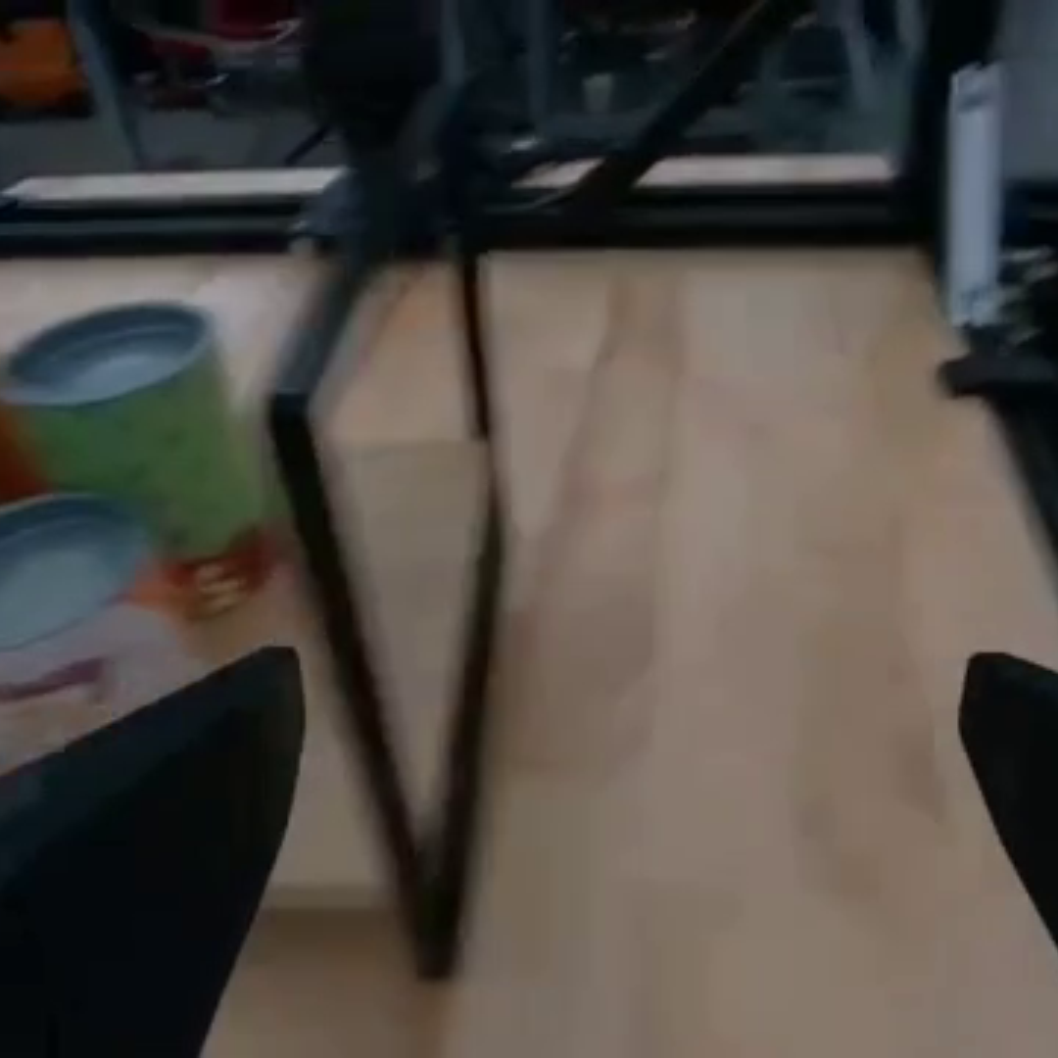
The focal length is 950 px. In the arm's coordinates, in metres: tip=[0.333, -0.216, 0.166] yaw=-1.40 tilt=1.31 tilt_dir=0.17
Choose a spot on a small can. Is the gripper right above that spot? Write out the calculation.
Small can: pixel (110, 383)
Where the gripper would land: below the picture
Error right in the picture ≈ -0.140 m
Error up in the picture ≈ 0.170 m
Picture right, in the arm's axes = (cos(yaw), sin(yaw)) = (cos(-1.40), sin(-1.40)) = (0.170, -0.985)
Picture up, in the arm's axes = (-sin(yaw), cos(yaw)) = (0.985, 0.170)
Move = error right × picture right + error up × picture up = -0.140 × (0.170, -0.985) + 0.170 × (0.985, 0.170) = (0.144, 0.167) m
Goal = tip + move = (0.333, -0.216) + (0.144, 0.167) = (0.477, -0.049) m
Length of the move = √(0.144² + 0.167²) = 0.221 m
Lined up (within 0.02 m)? 0.221 ≥ 0.02, so no
